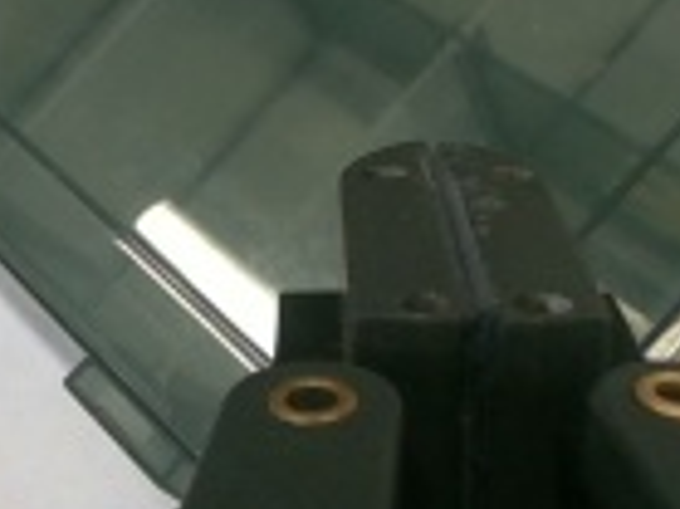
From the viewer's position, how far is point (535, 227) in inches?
3.95

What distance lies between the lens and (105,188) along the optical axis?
18.7cm

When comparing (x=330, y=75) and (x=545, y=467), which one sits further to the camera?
(x=330, y=75)

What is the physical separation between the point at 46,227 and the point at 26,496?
0.198 ft

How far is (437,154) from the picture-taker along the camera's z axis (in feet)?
0.426

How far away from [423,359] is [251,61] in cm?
12.2

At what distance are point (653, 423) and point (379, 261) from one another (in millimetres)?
31

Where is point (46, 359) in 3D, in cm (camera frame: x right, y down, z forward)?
(-5.5, 2.0, 20.1)

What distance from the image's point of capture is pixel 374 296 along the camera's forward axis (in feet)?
0.288

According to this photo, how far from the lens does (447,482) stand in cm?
8.5

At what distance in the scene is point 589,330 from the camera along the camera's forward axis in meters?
0.082

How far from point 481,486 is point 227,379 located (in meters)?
0.055

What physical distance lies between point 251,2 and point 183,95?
0.020 m

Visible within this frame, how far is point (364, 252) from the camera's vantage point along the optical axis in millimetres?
96

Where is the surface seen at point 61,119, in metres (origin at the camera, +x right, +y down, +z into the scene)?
(-0.044, -0.021, 0.170)

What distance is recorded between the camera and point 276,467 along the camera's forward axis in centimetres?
6.9

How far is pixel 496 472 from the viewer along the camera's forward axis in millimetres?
84

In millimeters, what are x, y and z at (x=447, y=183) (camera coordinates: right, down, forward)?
(12, -8, 117)

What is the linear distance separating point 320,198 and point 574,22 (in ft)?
0.187
